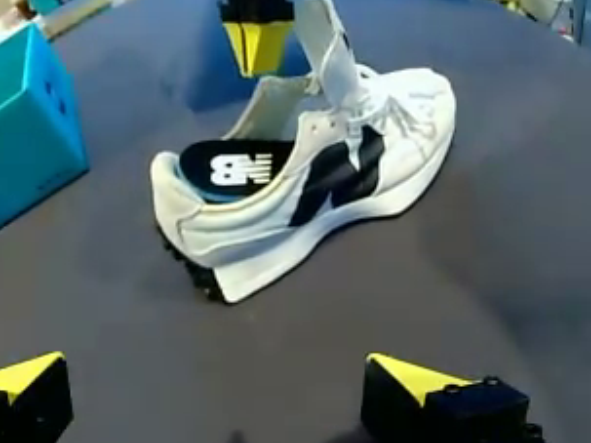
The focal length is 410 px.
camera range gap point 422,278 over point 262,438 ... 0.05m
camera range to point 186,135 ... 0.47m
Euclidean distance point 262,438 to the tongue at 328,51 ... 0.26m
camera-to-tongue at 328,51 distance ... 0.25m
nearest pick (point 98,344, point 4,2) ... point 98,344
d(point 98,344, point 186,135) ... 0.26m
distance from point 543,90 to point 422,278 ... 0.28m
